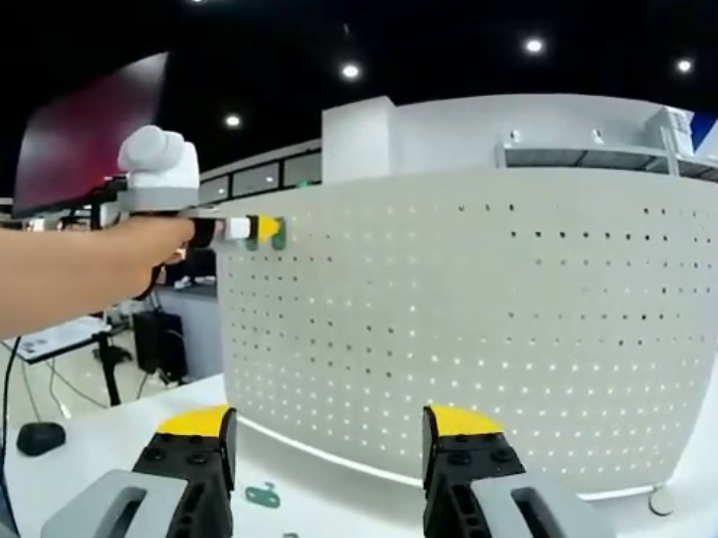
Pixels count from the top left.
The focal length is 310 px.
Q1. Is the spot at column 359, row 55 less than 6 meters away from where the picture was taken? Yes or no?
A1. yes

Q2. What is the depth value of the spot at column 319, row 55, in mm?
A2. 2525 millimeters

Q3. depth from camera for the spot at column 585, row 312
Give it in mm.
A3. 235 millimeters

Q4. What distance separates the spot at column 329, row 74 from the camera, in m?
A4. 2.865 meters

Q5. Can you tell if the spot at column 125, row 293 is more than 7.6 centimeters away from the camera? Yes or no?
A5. yes

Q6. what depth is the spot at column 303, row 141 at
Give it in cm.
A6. 384.1 centimeters

